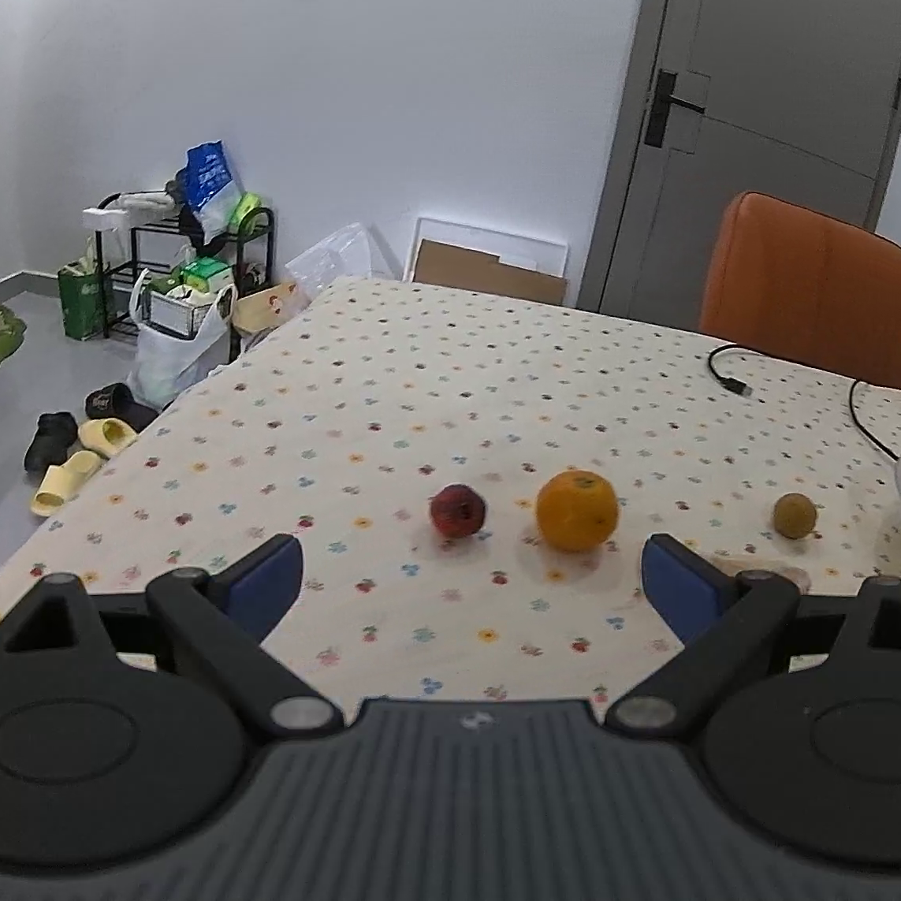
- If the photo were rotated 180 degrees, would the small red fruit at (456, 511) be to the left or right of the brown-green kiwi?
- Right.
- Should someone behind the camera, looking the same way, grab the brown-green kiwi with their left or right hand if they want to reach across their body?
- Left.
